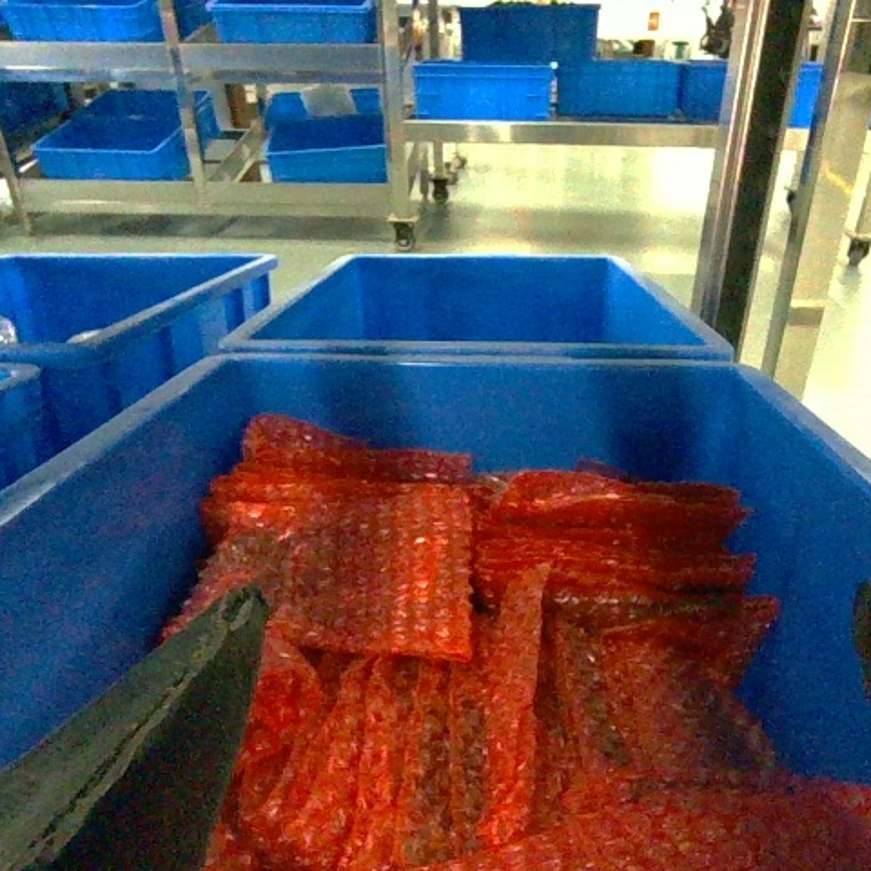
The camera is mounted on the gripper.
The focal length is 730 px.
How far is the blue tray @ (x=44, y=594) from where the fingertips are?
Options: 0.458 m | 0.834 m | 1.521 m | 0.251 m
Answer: 0.251 m
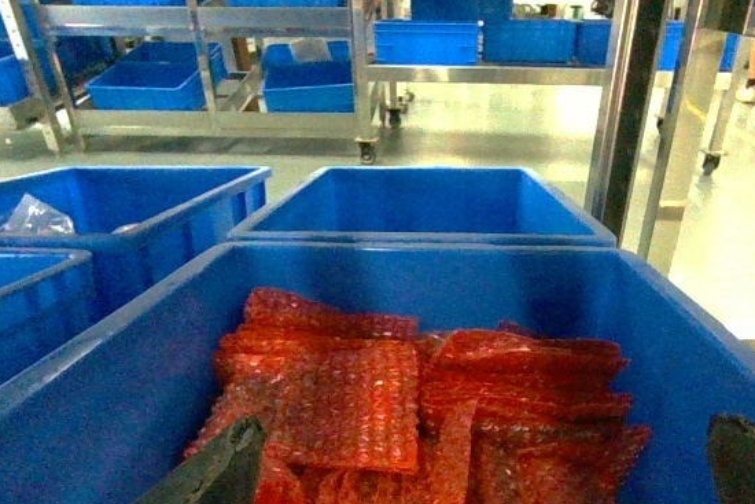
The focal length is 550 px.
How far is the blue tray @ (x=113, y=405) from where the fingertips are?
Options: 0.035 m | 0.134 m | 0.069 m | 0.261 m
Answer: 0.261 m
